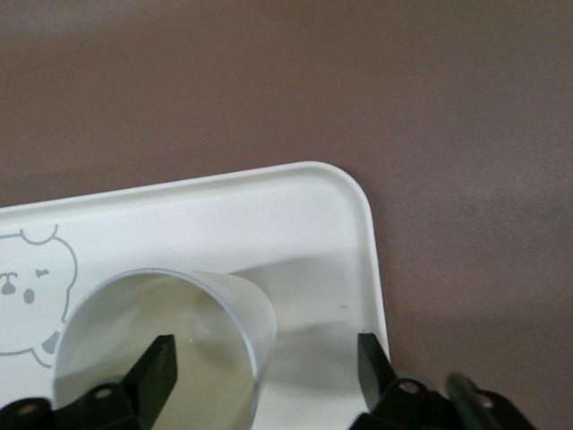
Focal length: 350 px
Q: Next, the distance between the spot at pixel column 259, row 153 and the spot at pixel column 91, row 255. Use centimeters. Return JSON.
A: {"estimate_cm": 12.4}
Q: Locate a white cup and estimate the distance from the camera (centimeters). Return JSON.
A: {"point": [206, 345], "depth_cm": 20.0}
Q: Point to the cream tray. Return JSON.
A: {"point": [304, 215]}
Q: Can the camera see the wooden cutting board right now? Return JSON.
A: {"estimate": false}
